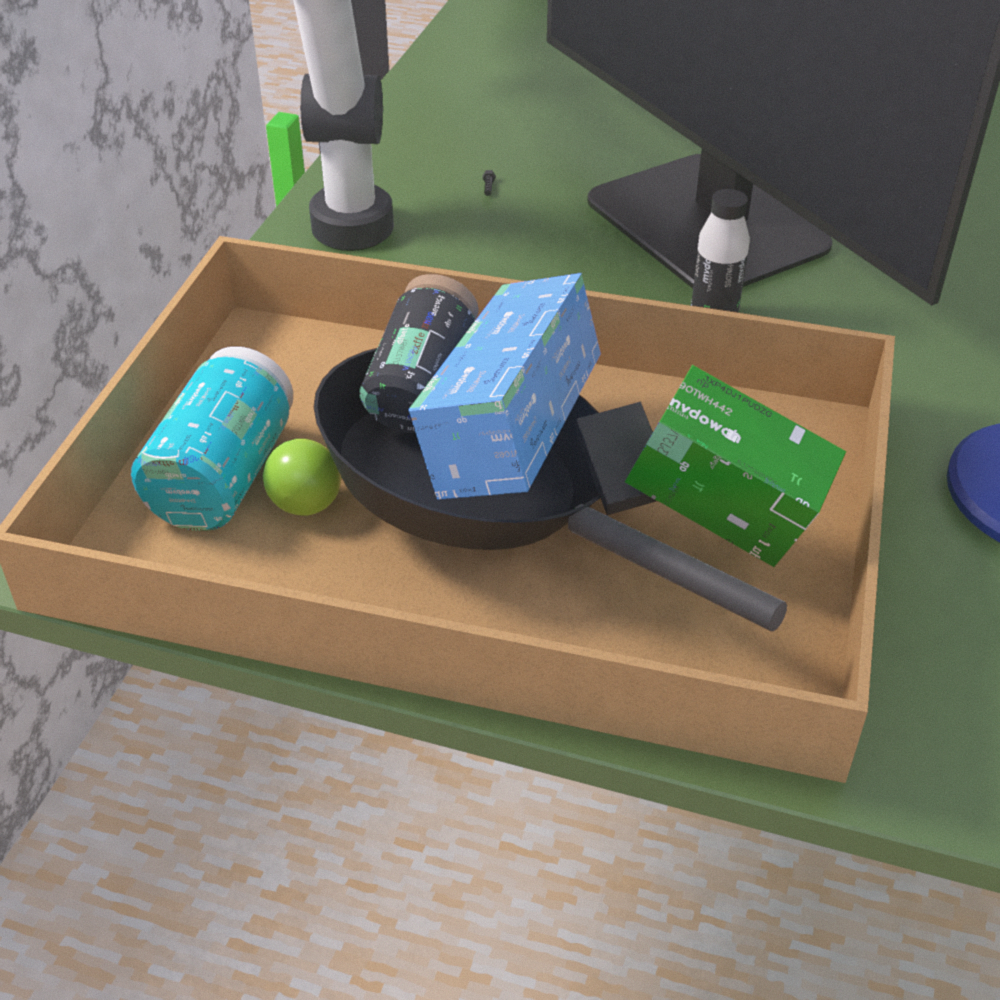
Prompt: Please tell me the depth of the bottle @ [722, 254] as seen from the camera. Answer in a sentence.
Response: The bottle @ [722, 254] sits about 116.8 centimetres away.

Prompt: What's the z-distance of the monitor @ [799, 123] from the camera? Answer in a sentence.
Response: Its depth is about 118.3 centimetres.

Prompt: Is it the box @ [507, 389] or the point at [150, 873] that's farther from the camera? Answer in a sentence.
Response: I think the point at [150, 873].

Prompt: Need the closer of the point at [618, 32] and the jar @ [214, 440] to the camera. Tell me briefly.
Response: The jar @ [214, 440], I think.

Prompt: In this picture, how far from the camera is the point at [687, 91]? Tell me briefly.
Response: Depth: 130.5 centimetres.

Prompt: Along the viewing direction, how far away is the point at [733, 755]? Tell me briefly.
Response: 88.0 centimetres.

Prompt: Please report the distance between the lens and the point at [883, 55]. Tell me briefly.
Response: Maybe 106.9 centimetres.

